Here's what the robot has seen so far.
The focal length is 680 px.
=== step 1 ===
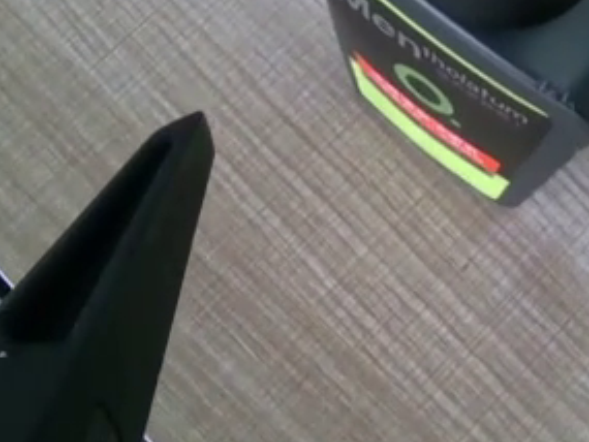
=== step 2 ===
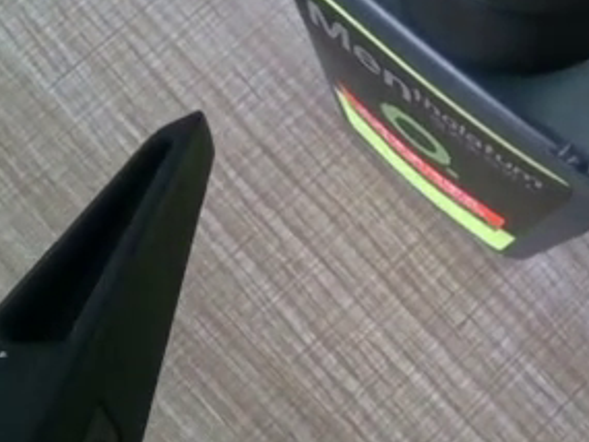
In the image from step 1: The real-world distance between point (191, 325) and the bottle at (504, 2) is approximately 14.2 cm.
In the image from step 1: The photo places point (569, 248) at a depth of 19.2 cm.
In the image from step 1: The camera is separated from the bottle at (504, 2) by 9.4 cm.
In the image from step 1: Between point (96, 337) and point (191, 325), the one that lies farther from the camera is point (191, 325).
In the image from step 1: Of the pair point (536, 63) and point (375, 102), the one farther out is point (375, 102).
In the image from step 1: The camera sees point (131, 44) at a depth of 22.0 cm.
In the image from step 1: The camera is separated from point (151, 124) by 21.6 cm.
